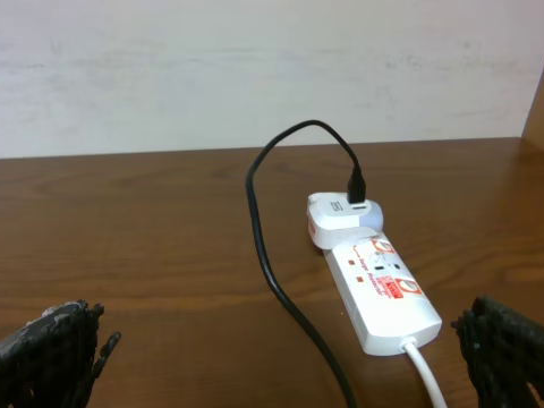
**Question:** Tell me the distance from the viewpoint to the spot at (x=159, y=167).
**Answer:** From the lens, the spot at (x=159, y=167) is about 547 millimeters away.

**Question:** How far is the spot at (x=503, y=141) to the spot at (x=49, y=20)?
**Answer:** From the spot at (x=503, y=141) to the spot at (x=49, y=20) it is 731 millimeters.

**Question:** How far are the spot at (x=82, y=44) and the spot at (x=159, y=167) from each other?
**Answer:** Between the spot at (x=82, y=44) and the spot at (x=159, y=167), the distance is 194 millimeters.

